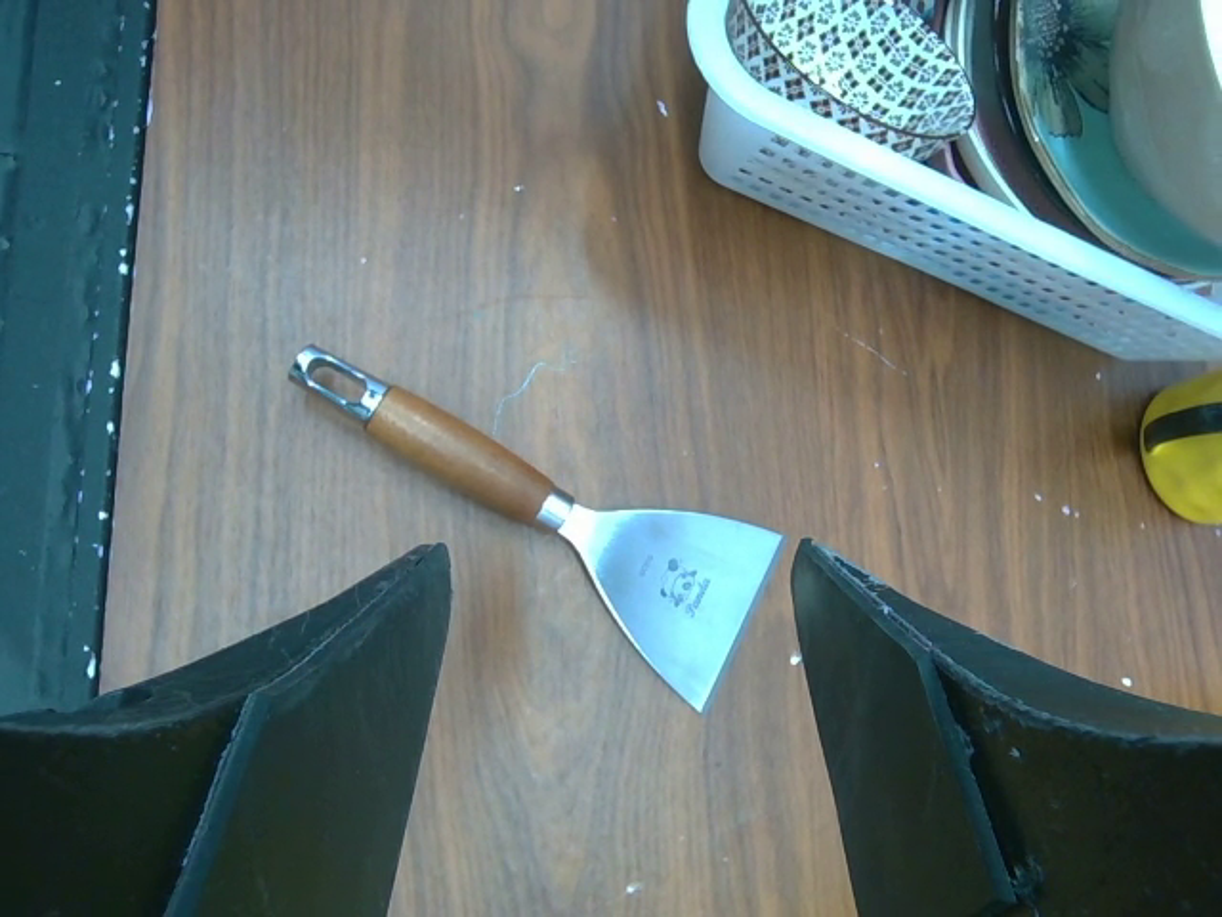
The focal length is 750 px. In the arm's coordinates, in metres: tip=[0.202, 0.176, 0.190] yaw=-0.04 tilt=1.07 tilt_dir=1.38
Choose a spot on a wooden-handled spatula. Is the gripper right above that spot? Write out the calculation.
Wooden-handled spatula: pixel (680, 577)
Spot straight below the gripper: (511, 582)
Offset right in the image: about 0.075 m
Offset up in the image: about 0.003 m
Image right, in the arm's axes = (cos(yaw), sin(yaw)) = (cos(-0.04), sin(-0.04)) = (0.999, -0.040)
Image up, in the arm's axes = (-sin(yaw), cos(yaw)) = (0.040, 0.999)
Move = offset right * image right + offset up * image up = 0.075 * (0.999, -0.040) + 0.003 * (0.040, 0.999) = (0.075, 0.000) m
New position = tip + move = (0.202, 0.176) + (0.075, 0.000) = (0.277, 0.176) m
Distance to move = sqrt(0.075^2 + 0.000^2) = 0.075 m
Lined up (within 0.02 m)? 0.075 >= 0.02, so no
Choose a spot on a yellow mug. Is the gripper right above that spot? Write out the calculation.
Yellow mug: pixel (1180, 425)
Spot straight below the gripper: (511, 582)
Offset right in the image: about 0.308 m
Offset up in the image: about 0.076 m
Image right, in the arm's axes = (cos(yaw), sin(yaw)) = (cos(-0.04), sin(-0.04)) = (0.999, -0.040)
Image up, in the arm's axes = (-sin(yaw), cos(yaw)) = (0.040, 0.999)
Move = offset right * image right + offset up * image up = 0.308 * (0.999, -0.040) + 0.076 * (0.040, 0.999) = (0.311, 0.064) m
New position = tip + move = (0.202, 0.176) + (0.311, 0.064) = (0.513, 0.240) m
Distance to move = sqrt(0.311^2 + 0.064^2) = 0.318 m
Lined up (within 0.02 m)? 0.318 >= 0.02, so no
